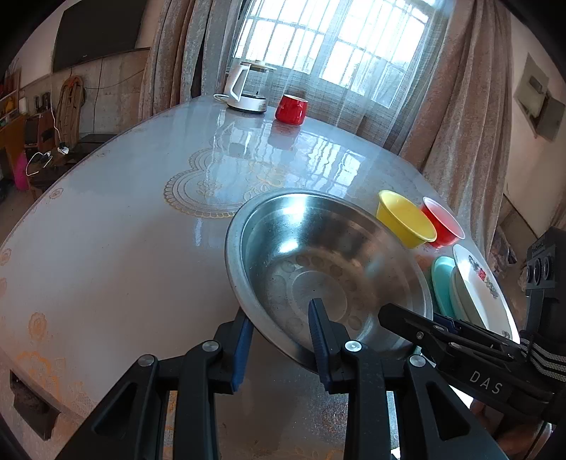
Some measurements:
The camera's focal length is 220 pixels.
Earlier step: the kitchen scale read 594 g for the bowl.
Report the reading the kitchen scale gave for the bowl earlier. The kitchen scale read 594 g for the bowl.
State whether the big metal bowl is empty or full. The big metal bowl is empty.
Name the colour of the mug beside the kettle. Red.
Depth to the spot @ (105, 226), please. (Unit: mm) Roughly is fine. 169
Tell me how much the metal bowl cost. I can't tell the metal bowl's price from the photo.
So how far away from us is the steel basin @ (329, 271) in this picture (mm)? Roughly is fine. 206
